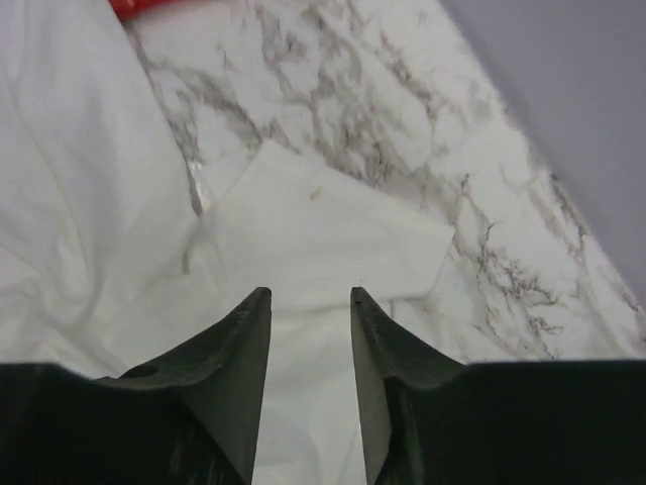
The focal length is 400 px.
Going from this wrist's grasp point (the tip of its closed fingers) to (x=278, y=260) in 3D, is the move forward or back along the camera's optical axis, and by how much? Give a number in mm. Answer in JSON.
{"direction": "forward", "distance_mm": 180}

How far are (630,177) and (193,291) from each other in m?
0.37

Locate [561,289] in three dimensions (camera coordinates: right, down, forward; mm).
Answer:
(227, 43, 377)

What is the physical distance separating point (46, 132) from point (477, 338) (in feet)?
1.31

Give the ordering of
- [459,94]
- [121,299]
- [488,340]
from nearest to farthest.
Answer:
[121,299] → [488,340] → [459,94]

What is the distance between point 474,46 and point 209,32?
10.29 inches

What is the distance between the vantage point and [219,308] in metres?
0.31

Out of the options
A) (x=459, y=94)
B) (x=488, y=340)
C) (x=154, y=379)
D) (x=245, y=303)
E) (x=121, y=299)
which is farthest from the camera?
(x=459, y=94)

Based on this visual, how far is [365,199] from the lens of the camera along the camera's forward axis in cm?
35.4

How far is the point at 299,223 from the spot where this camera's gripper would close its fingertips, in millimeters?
195

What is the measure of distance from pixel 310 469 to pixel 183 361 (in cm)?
27.9

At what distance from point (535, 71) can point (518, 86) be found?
0.081 feet

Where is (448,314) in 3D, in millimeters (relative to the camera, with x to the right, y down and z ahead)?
(110, 63, 356)

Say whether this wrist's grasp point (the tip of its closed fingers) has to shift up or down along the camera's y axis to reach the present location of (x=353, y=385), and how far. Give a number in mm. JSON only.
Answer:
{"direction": "down", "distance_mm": 96}

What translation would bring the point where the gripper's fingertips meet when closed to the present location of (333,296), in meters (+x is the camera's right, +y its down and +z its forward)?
(0.013, 0.023, 0.182)

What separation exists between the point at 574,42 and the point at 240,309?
34.8 centimetres

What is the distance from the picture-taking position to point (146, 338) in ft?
0.96

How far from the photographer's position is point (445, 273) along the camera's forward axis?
360 mm

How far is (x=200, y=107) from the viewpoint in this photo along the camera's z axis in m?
0.35

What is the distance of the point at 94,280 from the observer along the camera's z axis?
11.79 inches

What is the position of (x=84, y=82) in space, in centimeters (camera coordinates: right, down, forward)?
(-19.9, -13.4, 32.3)

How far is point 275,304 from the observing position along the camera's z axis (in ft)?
1.05

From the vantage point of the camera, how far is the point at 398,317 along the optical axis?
343 mm

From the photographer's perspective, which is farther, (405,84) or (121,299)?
(405,84)

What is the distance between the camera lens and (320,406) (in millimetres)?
316

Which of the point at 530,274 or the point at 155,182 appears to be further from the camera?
the point at 530,274

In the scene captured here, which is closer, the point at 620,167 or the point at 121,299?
the point at 121,299
